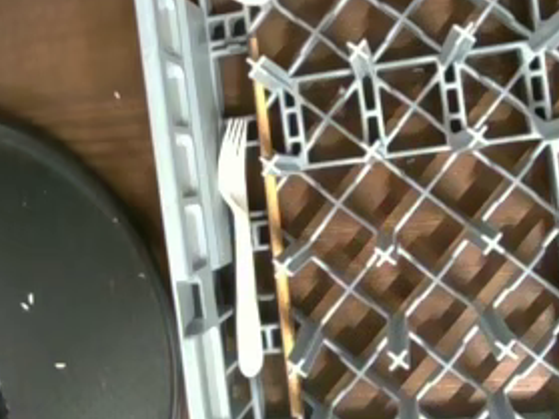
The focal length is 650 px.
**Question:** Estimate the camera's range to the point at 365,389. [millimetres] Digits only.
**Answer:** 421

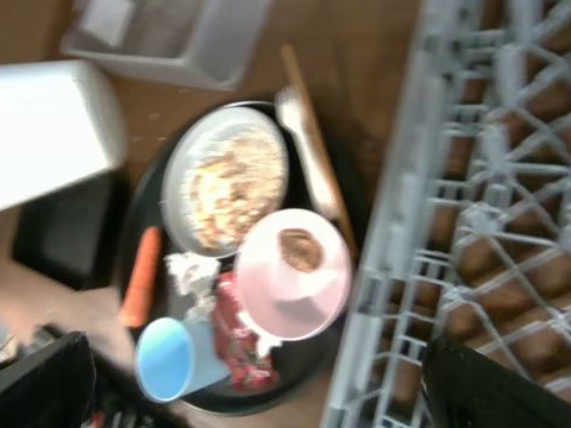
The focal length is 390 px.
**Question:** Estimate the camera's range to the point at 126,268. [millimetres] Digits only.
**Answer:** 533

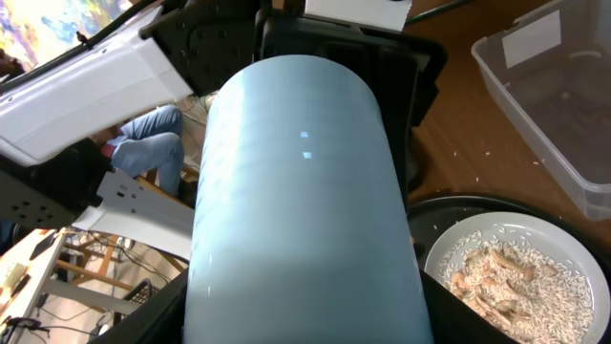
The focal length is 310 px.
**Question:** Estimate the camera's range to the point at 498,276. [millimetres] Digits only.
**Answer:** 375

